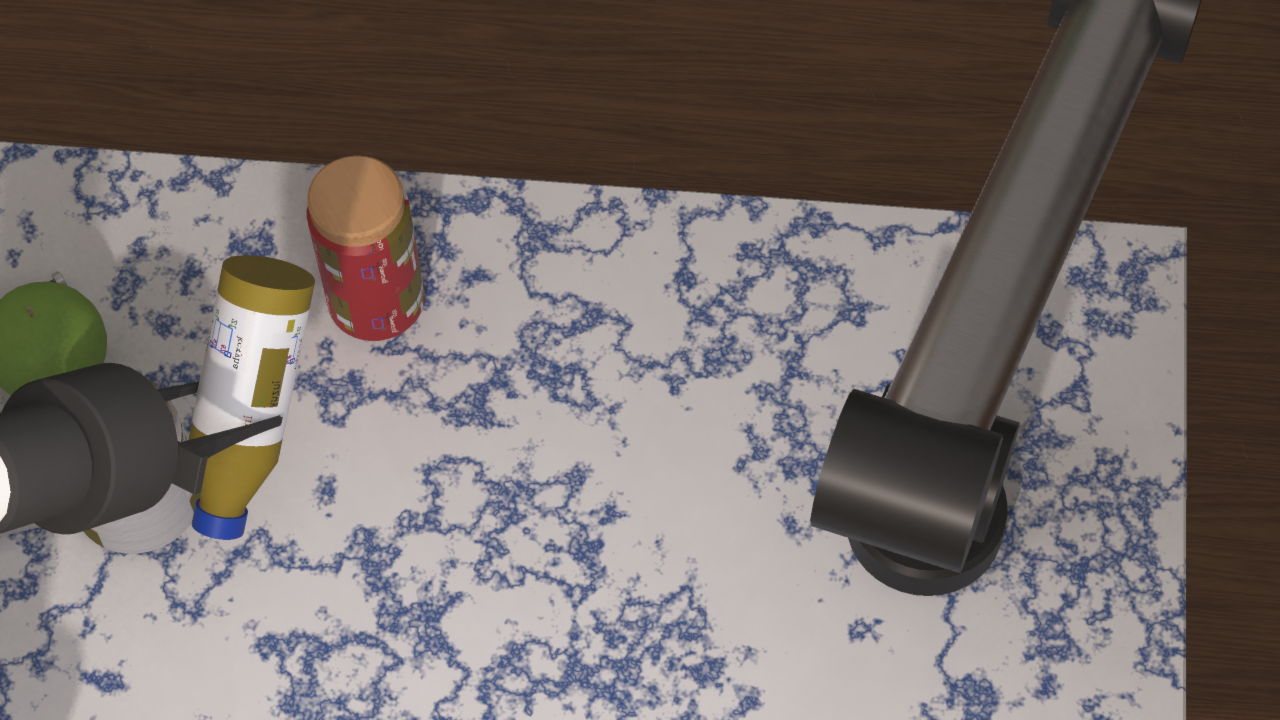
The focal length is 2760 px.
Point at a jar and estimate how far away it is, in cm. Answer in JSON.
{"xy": [365, 248], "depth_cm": 171.3}
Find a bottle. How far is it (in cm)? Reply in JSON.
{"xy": [247, 381], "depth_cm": 151.3}
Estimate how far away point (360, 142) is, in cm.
263.8
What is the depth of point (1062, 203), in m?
1.527
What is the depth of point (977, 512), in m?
1.428
